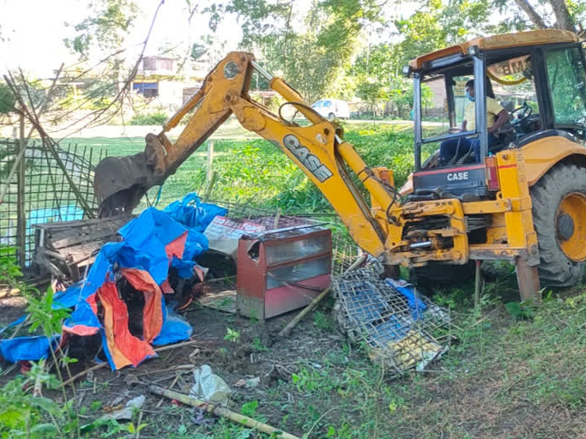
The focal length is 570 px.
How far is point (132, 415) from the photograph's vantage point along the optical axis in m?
3.77

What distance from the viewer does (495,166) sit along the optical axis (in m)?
4.98

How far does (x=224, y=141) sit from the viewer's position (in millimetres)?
23107

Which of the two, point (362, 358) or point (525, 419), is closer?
point (525, 419)

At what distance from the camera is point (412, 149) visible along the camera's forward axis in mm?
12611

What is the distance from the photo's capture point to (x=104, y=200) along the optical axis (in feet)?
21.1

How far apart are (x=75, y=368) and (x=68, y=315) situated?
163 centimetres

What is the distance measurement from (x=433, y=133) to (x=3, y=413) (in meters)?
5.12

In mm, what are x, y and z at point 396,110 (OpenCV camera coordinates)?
(6251, -6587, 34317)

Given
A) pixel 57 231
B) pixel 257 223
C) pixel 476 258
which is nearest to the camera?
pixel 476 258

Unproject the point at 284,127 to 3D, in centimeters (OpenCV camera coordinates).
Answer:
(-9, -94, 579)

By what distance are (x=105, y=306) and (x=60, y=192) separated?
118 inches

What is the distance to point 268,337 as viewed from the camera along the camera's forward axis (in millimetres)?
5226

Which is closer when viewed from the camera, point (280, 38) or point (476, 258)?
point (476, 258)

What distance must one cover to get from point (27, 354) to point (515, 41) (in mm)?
5059

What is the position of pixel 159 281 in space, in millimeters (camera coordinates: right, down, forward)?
(-1207, 561, 5140)

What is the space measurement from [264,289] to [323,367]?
126 cm

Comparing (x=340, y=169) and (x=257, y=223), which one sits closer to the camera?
(x=340, y=169)

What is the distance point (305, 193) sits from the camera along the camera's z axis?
11516mm

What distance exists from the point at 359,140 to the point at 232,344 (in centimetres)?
1001

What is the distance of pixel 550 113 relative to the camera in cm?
568

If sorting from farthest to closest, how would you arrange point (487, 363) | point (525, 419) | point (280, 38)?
point (280, 38)
point (487, 363)
point (525, 419)

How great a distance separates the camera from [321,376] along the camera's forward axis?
4.40 m
